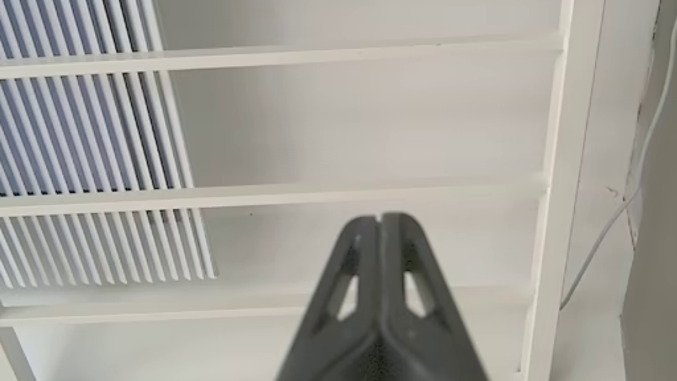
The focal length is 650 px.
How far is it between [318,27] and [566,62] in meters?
0.412

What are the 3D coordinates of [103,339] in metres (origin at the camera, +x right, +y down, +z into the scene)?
(-0.407, 0.260, 1.143)

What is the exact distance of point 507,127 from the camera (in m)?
1.088

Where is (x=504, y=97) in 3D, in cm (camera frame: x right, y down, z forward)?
(27.6, -15.4, 106.1)

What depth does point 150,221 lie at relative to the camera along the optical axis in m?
1.065

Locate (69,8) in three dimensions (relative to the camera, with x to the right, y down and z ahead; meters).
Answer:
(-0.355, -0.241, 0.862)

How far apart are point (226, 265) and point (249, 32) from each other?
1.462 ft

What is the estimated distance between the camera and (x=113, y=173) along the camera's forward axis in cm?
100.3

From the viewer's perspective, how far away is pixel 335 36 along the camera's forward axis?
102.0 centimetres

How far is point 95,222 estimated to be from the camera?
3.489 feet

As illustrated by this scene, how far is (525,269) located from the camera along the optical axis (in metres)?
1.171

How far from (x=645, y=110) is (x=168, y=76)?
0.711 m

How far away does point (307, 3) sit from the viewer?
39.22 inches

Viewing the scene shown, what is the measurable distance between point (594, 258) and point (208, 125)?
0.710 meters

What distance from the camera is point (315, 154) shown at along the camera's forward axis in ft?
3.705

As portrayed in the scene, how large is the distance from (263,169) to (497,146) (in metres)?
0.411

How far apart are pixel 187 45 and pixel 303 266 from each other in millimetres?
453

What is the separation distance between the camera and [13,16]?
2.875ft
